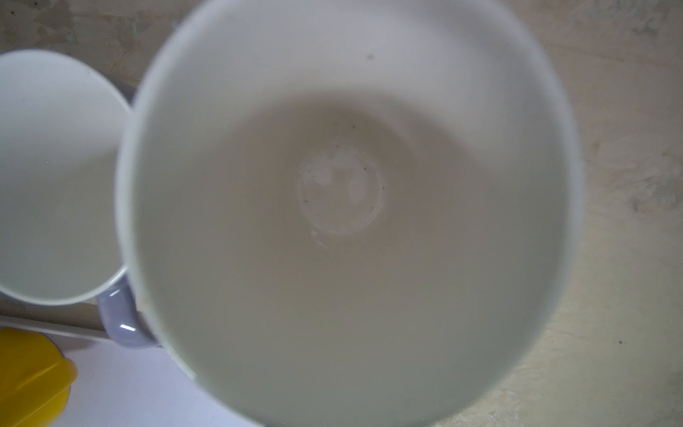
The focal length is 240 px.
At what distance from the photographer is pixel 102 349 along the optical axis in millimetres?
181

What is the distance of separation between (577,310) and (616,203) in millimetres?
76

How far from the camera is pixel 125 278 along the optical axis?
9.5 centimetres

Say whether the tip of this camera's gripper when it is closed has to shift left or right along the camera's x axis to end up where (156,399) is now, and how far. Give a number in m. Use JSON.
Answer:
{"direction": "left", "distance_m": 0.137}

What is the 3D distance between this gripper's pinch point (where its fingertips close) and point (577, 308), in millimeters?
193

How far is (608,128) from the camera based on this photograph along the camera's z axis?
165 millimetres

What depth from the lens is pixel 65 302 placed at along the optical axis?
3.55 inches

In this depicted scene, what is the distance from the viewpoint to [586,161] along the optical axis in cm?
16.6

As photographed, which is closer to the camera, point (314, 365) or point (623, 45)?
point (314, 365)

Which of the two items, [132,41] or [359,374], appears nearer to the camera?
[359,374]

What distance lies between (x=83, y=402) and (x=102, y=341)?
5.0 centimetres

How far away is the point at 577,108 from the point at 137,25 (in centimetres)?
30.9

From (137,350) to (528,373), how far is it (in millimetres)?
292

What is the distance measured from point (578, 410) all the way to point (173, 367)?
30.5 cm

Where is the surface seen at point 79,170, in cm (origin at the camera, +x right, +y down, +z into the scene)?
(-13.8, -2.0, 12.8)

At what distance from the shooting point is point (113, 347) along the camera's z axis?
181 mm

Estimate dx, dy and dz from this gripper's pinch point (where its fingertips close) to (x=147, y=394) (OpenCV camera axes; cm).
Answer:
(-14.4, 8.1, 8.8)

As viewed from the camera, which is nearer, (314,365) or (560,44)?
(314,365)

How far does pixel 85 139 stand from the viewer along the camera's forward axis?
125 mm

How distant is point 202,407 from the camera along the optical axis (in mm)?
182

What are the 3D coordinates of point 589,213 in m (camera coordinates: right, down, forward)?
(0.178, 0.002, 0.169)

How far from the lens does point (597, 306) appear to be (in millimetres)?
173

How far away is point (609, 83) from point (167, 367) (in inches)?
14.47

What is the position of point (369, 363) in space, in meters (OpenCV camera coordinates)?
(0.010, 0.043, 0.072)

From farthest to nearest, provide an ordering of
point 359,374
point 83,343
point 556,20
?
point 83,343
point 556,20
point 359,374

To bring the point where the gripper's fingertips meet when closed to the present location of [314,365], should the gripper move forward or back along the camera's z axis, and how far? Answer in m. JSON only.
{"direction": "back", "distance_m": 0.024}

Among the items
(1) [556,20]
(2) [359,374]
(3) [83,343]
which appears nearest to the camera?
(2) [359,374]
